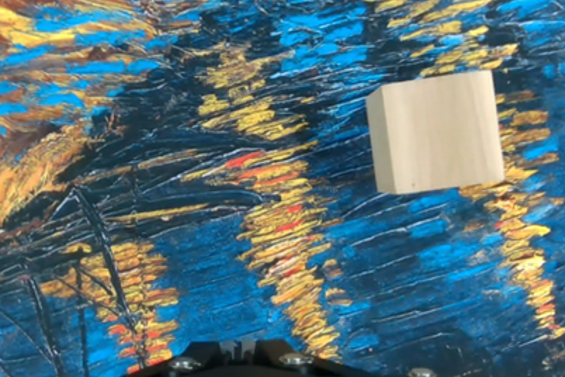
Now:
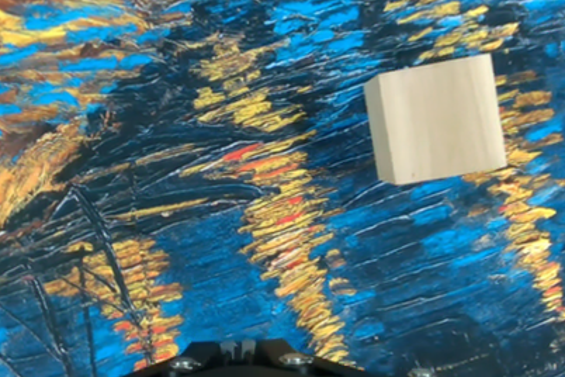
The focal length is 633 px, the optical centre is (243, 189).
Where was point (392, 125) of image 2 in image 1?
[394, 135]
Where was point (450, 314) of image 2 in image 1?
[444, 328]
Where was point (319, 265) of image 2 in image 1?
[316, 274]
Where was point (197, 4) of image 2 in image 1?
[205, 13]
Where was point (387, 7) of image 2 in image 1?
[390, 24]
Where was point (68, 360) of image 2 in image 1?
[60, 363]
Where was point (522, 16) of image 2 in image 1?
[521, 37]
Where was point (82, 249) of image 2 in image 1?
[80, 250]
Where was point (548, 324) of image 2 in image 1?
[541, 341]
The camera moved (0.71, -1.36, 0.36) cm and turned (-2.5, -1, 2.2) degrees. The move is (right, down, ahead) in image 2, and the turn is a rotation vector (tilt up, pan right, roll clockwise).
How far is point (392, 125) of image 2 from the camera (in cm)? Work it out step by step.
In image 1: (394, 135)
Lens distortion: small
Corrected for the turn = (394, 135) rotated by (2.5, 1, -2.2) degrees = (404, 101)
Shift in y = 101 - 125 = -24 px
Pixels from centre = 101 - 189 = -88 px
Depth = (focal length * move down - pixels from centre * move ahead) / shift = (633 * (-1.36) - (-88) * 0.36) / (-24) = (-860.88 - (-31.68)) / (-24) = -829.2 / (-24) = 34.6 cm
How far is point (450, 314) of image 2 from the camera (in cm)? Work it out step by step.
In image 1: (444, 328)
Lens distortion: small
Corrected for the turn = (444, 328) rotated by (2.5, 1, -2.2) degrees = (459, 292)
Shift in y = 292 - 314 = -22 px
Pixels from centre = 292 - 189 = 103 px
Depth = (focal length * move down - pixels from centre * move ahead) / shift = (633 * (-1.36) - 103 * 0.36) / (-22) = (-860.88 - 37.08) / (-22) = -897.96 / (-22) = 40.8 cm
